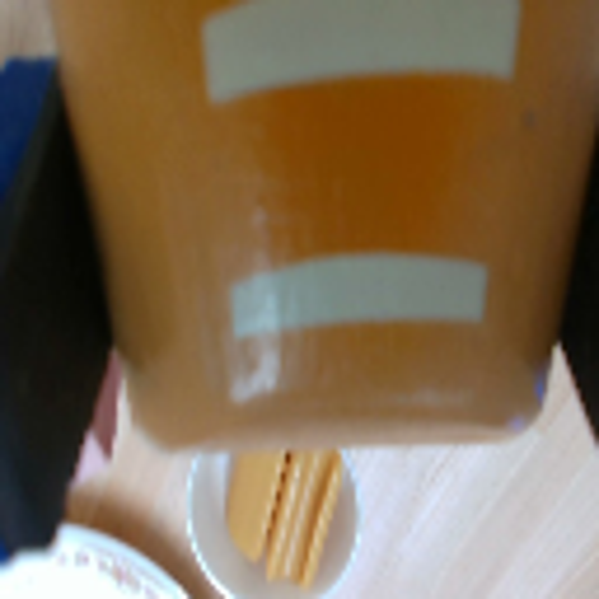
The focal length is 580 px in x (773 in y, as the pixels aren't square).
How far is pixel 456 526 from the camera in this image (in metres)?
0.40

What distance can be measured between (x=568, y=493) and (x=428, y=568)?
10.2 cm

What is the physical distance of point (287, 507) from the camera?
1.202 ft

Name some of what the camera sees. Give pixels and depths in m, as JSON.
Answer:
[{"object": "bread", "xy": [255, 507], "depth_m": 0.366}]

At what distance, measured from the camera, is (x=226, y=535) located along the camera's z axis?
1.253 feet

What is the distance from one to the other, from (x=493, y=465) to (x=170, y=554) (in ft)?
0.77

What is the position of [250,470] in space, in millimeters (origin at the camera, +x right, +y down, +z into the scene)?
(-31, 81, 364)

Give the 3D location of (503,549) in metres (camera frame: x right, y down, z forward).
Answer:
(0.139, 0.130, 0.400)

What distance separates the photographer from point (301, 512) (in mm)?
361

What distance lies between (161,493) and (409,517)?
175 millimetres

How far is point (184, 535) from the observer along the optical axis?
16.61 inches

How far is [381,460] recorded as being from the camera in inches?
15.26

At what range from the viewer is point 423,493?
0.40 meters

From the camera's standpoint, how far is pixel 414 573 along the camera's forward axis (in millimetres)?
416

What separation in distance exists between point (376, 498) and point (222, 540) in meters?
0.11
